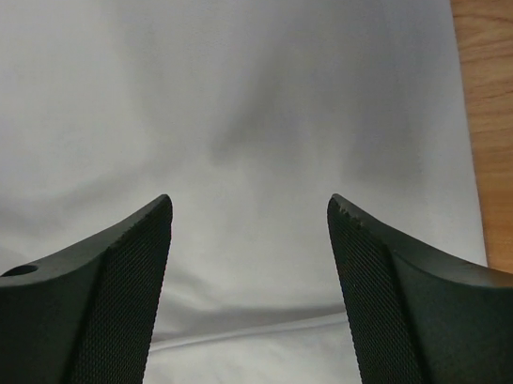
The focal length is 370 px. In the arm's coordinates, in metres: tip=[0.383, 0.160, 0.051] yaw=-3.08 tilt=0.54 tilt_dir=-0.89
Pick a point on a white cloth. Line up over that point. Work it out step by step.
White cloth: pixel (248, 76)
Where the gripper would land: (270, 177)
Error right in the image ≈ -0.010 m
Error up in the image ≈ 0.047 m
Image right, in the arm's axes = (cos(yaw), sin(yaw)) = (cos(-3.08), sin(-3.08)) = (-0.998, -0.062)
Image up, in the arm's axes = (-sin(yaw), cos(yaw)) = (0.062, -0.998)
Move = error right × image right + error up × image up = -0.010 × (-0.998, -0.062) + 0.047 × (0.062, -0.998) = (0.013, -0.046) m
New position = tip + move = (0.383, 0.160) + (0.013, -0.046) = (0.396, 0.114) m
Length of the move = √(0.013² + (-0.046)²) = 0.048 m
Lined up before moving (within 0.02 m)? 0.048 ≥ 0.02, so no
